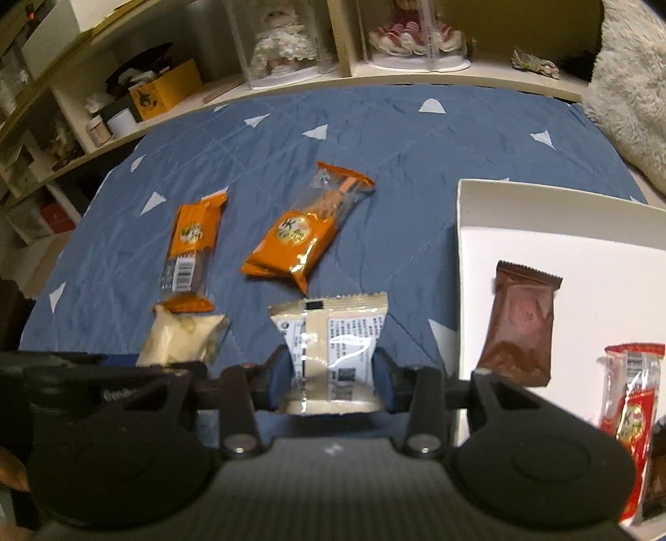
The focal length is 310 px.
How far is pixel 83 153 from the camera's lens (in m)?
0.603

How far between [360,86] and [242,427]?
1.604 ft

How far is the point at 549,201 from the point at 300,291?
0.227 metres

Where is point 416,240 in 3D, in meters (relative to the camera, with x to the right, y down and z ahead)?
(0.070, -0.036, 0.255)

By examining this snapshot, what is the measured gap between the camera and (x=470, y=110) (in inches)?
13.41

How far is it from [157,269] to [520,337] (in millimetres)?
326

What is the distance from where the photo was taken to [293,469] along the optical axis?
5.0 centimetres

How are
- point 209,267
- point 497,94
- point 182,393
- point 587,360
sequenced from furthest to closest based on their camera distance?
point 497,94
point 209,267
point 587,360
point 182,393

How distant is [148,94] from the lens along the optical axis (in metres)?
0.520

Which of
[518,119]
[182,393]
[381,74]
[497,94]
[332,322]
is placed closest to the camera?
[182,393]

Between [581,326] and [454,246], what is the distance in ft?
0.421

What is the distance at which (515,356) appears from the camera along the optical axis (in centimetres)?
17.8

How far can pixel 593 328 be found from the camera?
0.580 feet

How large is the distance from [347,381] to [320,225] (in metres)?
0.150

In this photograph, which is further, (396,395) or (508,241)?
(508,241)

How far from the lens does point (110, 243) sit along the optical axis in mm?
312

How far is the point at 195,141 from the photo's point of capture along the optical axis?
0.400 m

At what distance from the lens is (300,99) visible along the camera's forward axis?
413 millimetres

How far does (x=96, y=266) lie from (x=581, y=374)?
489 millimetres

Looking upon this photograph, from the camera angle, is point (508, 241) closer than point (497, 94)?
Yes

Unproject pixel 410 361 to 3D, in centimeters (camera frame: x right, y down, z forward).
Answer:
(5.3, 5.4, 20.4)

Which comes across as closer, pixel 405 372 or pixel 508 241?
pixel 405 372

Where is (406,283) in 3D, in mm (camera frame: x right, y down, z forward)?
(57, 1, 236)
